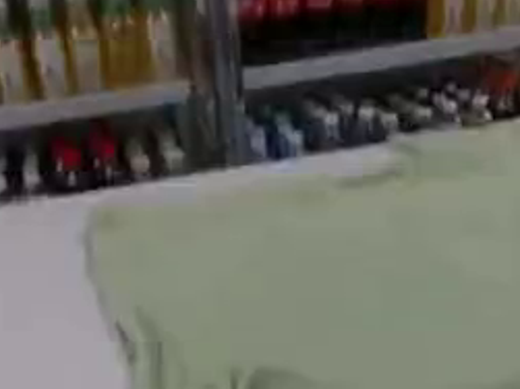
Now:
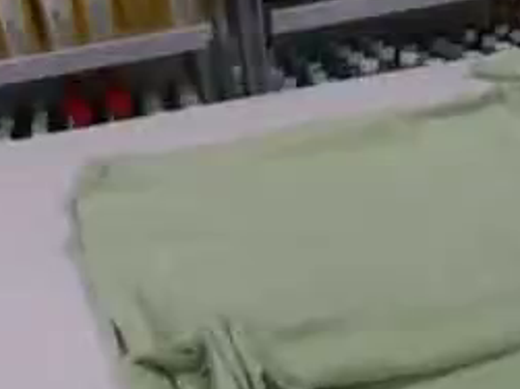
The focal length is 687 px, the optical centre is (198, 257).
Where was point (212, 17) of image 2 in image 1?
[190, 74]
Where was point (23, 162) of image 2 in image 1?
[39, 219]
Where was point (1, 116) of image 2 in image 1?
out of view
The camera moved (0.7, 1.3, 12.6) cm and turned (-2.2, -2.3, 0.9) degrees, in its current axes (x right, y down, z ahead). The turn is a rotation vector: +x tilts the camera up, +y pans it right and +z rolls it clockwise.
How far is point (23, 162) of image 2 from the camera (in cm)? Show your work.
In image 1: (39, 219)
Lens distortion: small
Without the rotation = (39, 219) rotated by (2.2, 2.3, -0.9) degrees = (67, 195)
Parallax in x = 67 - 23 = 44 px
Pixels from centre = 67 - 198 = -131 px
Depth = (focal length * move right - pixels from centre * move ahead) / parallax = (687 * 0.7 - (-131) * 12.6) / 44 = (480.9 - (-1650.6)) / 44 = 2131.5 / 44 = 48.4 cm
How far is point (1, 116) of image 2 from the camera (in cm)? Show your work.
In image 1: out of view, so can't triangulate
Depth: about 140.9 cm
